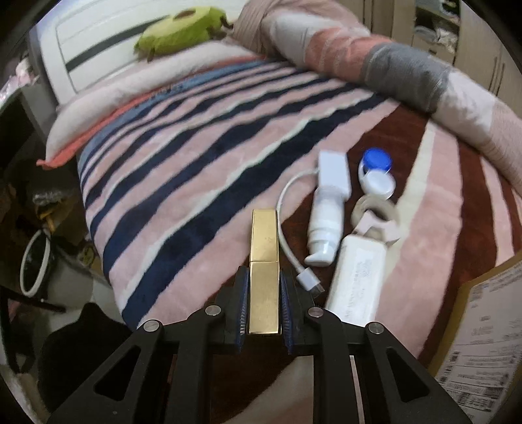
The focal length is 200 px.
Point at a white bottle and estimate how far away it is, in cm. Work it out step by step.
Pixel: (334, 190)
Endpoints: (312, 207), (344, 212)
Apparent size = sqrt((344 - 312)^2 + (212 - 207)^2) = 32 px
Physical size ≈ 2.5 cm
Depth = focal length * physical size / apparent size = 200 * 2.5 / 32 = 15.6 cm
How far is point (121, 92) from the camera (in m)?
0.322
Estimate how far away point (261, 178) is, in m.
0.188
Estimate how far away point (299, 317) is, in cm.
7.4
